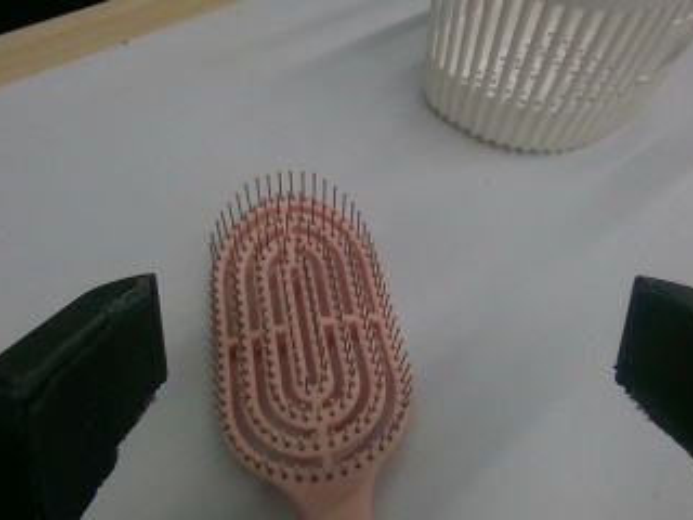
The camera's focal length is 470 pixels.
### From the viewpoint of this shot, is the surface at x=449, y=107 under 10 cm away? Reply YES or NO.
NO.

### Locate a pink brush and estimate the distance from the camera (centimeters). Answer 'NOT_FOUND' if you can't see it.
x=306, y=356, 18.0 cm

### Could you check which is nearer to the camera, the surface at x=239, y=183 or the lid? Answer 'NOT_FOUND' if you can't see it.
NOT_FOUND

